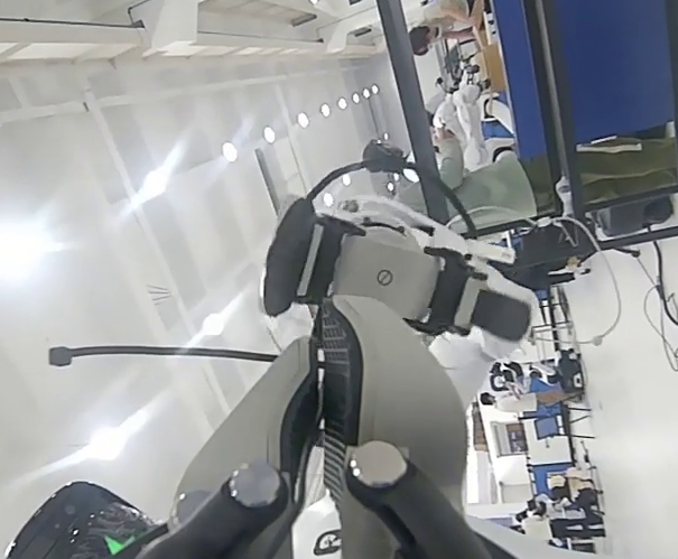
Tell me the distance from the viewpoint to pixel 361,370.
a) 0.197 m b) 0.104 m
b) 0.104 m
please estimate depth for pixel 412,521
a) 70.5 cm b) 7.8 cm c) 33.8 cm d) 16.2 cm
b) 7.8 cm
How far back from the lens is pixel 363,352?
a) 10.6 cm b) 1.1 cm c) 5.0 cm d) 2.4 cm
a) 10.6 cm
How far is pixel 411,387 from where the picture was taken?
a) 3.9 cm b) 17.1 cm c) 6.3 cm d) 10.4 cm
d) 10.4 cm
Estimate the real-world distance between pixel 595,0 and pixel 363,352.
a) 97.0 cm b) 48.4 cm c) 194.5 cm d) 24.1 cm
c) 194.5 cm
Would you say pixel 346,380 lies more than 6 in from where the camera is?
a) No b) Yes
a) No
